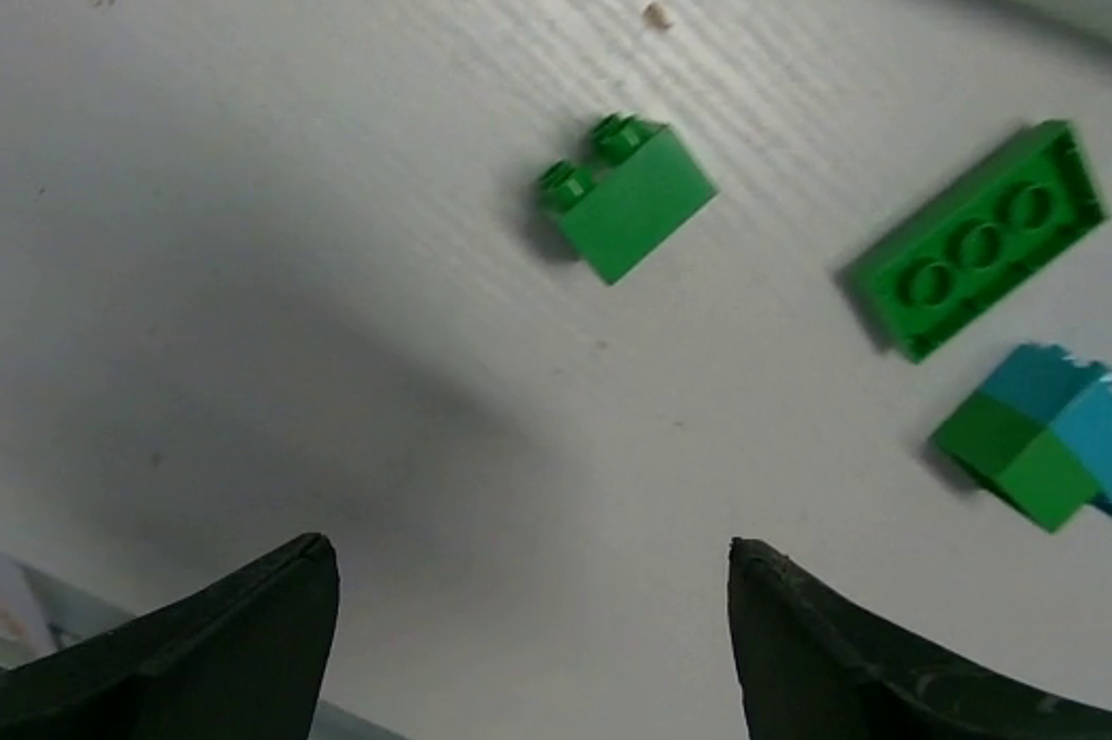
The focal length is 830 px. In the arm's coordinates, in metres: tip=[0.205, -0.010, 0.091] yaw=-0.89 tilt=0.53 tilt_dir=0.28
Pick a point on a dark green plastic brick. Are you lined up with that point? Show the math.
Dark green plastic brick: at (1028, 201)
Going straight down, the gripper lands at: (473, 408)
Gap right in the picture ~ 0.150 m
Gap up in the picture ~ 0.051 m
Picture right, in the arm's axes = (cos(yaw), sin(yaw)) = (cos(-0.89), sin(-0.89)) = (0.629, -0.777)
Picture up, in the arm's axes = (-sin(yaw), cos(yaw)) = (0.777, 0.629)
Move = gap right * picture right + gap up * picture up = 0.150 * (0.629, -0.777) + 0.051 * (0.777, 0.629) = (0.134, -0.084) m
Goal = tip + move = (0.205, -0.010) + (0.134, -0.084) = (0.339, -0.094) m
Length of the move = sqrt(0.134**2 + (-0.084)**2) = 0.158 m
Lined up (within 0.02 m)? 0.158 >= 0.02, so no
